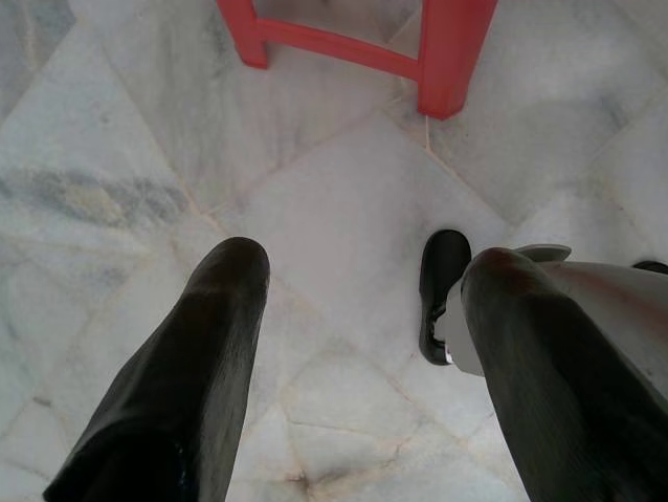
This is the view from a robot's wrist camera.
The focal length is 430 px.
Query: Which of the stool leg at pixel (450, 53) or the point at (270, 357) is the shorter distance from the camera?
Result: The stool leg at pixel (450, 53).
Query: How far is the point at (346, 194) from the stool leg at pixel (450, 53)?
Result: Approx. 10.2 inches.
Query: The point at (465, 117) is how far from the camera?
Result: Approx. 24.1 inches.
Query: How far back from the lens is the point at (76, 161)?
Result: Approx. 26.9 inches.
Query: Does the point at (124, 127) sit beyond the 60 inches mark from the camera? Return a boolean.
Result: False
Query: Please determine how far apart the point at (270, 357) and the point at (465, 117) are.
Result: Approx. 18.2 inches.
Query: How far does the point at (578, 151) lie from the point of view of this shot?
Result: Approx. 23.7 inches.
